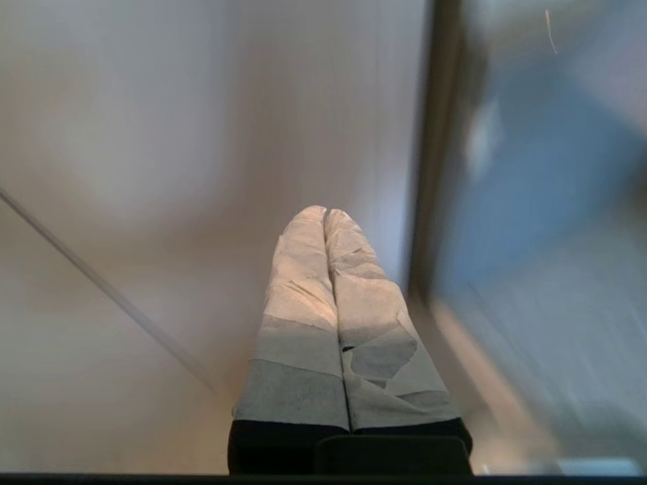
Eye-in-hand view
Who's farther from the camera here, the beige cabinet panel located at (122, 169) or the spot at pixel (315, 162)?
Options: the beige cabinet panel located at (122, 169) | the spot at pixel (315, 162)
the spot at pixel (315, 162)
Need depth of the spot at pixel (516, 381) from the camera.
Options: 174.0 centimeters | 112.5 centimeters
112.5 centimeters
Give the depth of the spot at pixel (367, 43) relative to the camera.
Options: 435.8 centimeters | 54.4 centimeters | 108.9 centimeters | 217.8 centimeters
54.4 centimeters
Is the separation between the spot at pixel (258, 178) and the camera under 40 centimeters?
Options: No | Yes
No
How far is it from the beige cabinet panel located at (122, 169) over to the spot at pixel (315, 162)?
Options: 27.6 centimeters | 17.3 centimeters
27.6 centimeters
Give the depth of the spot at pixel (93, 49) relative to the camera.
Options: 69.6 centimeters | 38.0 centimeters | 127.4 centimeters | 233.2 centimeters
38.0 centimeters
